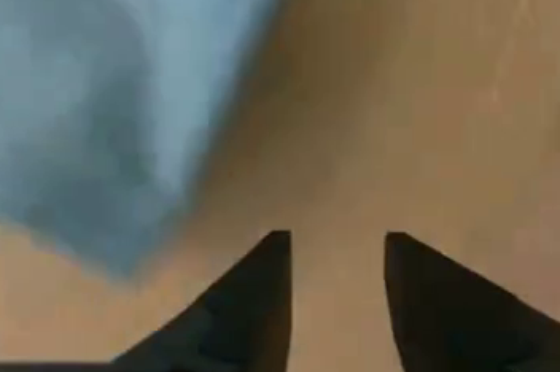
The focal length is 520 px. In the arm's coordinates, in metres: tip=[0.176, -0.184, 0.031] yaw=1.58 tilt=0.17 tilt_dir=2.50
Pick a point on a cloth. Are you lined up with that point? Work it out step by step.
Cloth: at (21, 10)
Going straight down, the gripper lands at: (313, 205)
Gap right in the picture ≈ -0.071 m
Gap up in the picture ≈ 0.053 m
Picture right, in the arm's axes = (cos(yaw), sin(yaw)) = (cos(1.58), sin(1.58)) = (-0.009, 1.000)
Picture up, in the arm's axes = (-sin(yaw), cos(yaw)) = (-1.000, -0.009)
Move = gap right × picture right + gap up × picture up = -0.071 × (-0.009, 1.000) + 0.053 × (-1.000, -0.009) = (-0.052, -0.071) m
Goal = tip + move = (0.176, -0.184) + (-0.052, -0.071) = (0.124, -0.255) m
Distance to move = √((-0.052)² + (-0.071)²) = 0.088 m
Lined up (within 0.02 m)? 0.088 ≥ 0.02, so no
